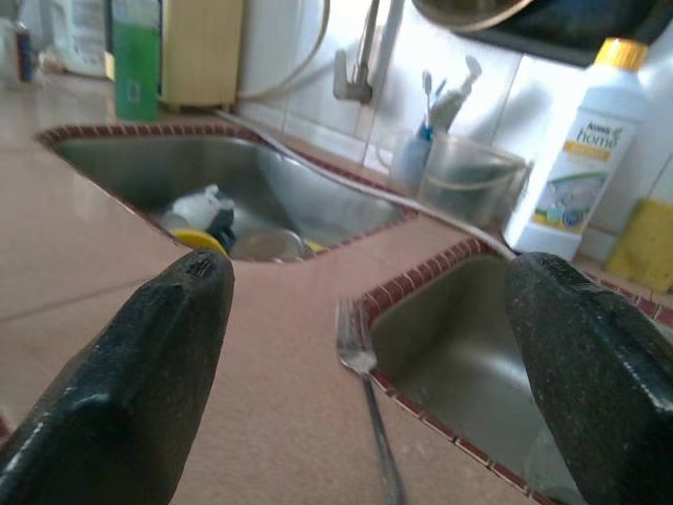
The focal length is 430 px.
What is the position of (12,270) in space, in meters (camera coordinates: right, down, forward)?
(-0.199, 0.016, 0.260)

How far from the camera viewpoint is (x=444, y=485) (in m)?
0.188

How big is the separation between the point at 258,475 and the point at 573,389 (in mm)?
143

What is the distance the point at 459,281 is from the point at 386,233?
0.314 feet

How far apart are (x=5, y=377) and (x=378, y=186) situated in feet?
1.561

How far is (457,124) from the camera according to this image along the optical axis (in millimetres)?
578

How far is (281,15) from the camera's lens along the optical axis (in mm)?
716

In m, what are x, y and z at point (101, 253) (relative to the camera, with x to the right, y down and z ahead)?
(-0.165, 0.005, 0.297)

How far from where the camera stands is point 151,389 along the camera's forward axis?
0.060 metres

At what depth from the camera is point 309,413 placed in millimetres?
209

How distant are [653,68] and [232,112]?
2.176 ft

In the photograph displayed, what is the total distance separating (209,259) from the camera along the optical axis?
92 millimetres

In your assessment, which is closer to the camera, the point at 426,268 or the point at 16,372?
the point at 16,372

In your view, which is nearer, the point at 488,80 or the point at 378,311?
the point at 378,311

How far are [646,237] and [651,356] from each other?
47.9 centimetres

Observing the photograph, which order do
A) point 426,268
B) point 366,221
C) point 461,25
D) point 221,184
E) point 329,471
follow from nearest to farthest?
point 329,471 → point 426,268 → point 461,25 → point 366,221 → point 221,184

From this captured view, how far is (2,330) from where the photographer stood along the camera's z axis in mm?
216

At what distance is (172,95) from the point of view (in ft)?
2.249

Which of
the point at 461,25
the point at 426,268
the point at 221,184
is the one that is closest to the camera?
the point at 426,268

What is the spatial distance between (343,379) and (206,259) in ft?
0.537

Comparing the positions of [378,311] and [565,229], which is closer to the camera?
[378,311]

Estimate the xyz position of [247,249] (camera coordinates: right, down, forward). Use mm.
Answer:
(-124, 6, 594)

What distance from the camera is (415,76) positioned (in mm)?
599
